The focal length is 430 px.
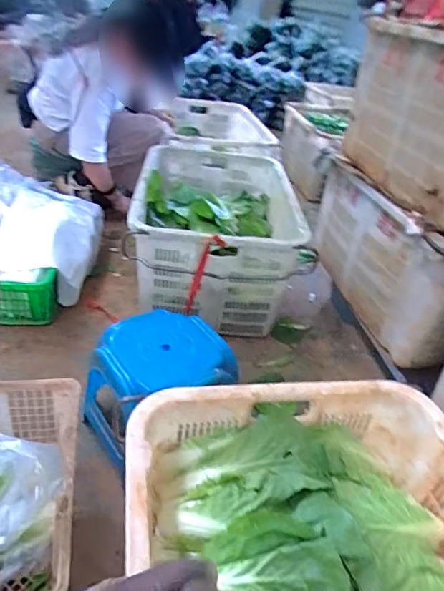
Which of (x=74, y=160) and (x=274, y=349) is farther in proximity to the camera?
(x=74, y=160)

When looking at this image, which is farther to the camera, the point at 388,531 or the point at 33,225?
the point at 33,225

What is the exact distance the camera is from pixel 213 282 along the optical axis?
1142mm

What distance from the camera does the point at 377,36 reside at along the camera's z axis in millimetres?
1015

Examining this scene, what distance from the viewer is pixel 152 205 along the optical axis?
51.72 inches

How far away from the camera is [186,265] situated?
3.633ft

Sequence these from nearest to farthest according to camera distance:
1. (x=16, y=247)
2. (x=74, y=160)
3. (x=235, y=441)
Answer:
(x=235, y=441), (x=16, y=247), (x=74, y=160)

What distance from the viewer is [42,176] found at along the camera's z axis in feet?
5.823

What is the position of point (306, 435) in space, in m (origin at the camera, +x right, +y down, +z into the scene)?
(0.131, 0.216, 0.666)

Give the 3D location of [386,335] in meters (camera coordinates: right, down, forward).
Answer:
(0.418, 0.103, 1.100)

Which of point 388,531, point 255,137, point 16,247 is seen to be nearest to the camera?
point 388,531

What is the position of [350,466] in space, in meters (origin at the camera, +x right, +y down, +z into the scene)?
(0.191, 0.255, 0.643)

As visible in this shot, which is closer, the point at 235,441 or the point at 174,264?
the point at 235,441

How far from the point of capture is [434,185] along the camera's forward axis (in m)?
0.932

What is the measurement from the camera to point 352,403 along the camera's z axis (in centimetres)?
70.7

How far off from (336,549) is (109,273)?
1.163 meters

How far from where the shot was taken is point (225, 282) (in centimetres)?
114.0

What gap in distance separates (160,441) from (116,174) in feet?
4.197

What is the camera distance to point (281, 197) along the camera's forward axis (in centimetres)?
145.6

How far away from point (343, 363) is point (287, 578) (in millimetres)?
820

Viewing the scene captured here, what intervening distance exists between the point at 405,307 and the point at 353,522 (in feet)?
2.082

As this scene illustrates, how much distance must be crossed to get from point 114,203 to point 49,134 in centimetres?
33.2

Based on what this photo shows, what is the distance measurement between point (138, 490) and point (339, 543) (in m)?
0.249
